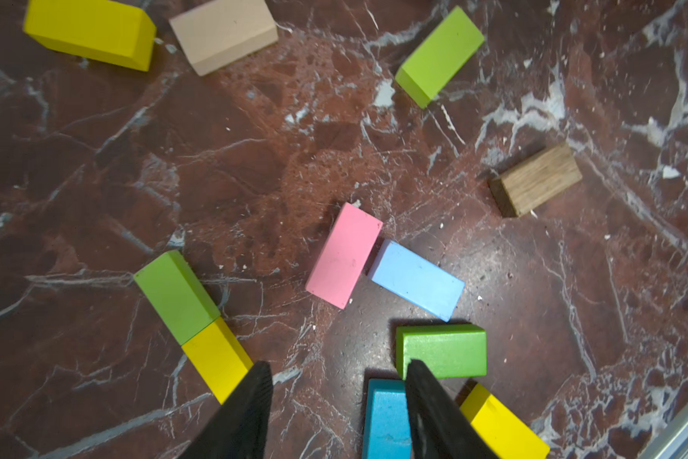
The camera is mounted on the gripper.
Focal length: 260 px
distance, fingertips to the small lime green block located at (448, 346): 112 mm
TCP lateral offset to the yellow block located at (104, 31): Left by 141 mm
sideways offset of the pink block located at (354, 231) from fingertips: Right by 10 mm
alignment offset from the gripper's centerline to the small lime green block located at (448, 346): Right by 75 mm, then down by 58 mm
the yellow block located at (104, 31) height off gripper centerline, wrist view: Up by 118 mm
